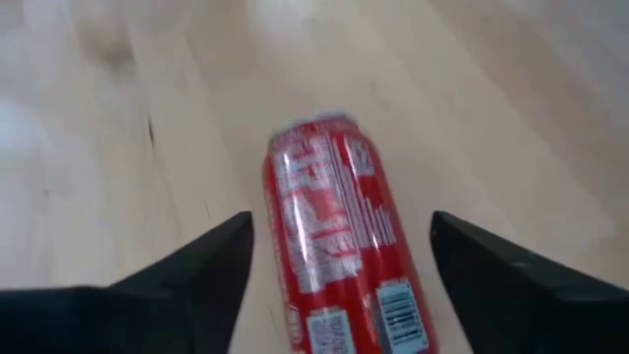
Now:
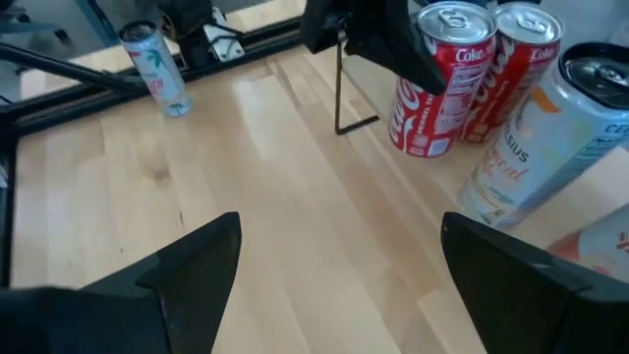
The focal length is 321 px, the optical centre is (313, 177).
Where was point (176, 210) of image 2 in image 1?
[143, 121]
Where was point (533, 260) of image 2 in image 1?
on the gripper
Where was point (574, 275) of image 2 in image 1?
on the gripper
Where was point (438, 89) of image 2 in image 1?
moved
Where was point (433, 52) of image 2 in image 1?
moved
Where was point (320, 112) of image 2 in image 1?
out of view
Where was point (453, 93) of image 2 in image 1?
moved
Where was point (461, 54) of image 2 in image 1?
moved
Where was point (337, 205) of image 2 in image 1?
[463, 93]
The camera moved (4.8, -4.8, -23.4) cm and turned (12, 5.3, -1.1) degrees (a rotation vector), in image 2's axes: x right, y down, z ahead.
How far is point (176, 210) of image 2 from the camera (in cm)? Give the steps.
Match in image 1: (143, 121)
Lens distortion: small
Without the rotation = (143, 121) rotated by (-12, -5.3, 1.1) degrees = (107, 184)
Parallax in x = 107 - 176 = -69 px
Pixels from centre = 107 - 313 = -206 px
Depth = (focal length · move right - pixels from centre · move ahead) / parallax = (321 · 4.8 - (-206) · (-23.4)) / (-69) = (1540.8 - 4820.4) / (-69) = -3279.6 / (-69) = 47.5 cm
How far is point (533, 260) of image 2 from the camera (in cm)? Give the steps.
Match in image 1: it moves with the camera, so can't triangulate
Depth by eye ≈ 7.2 cm
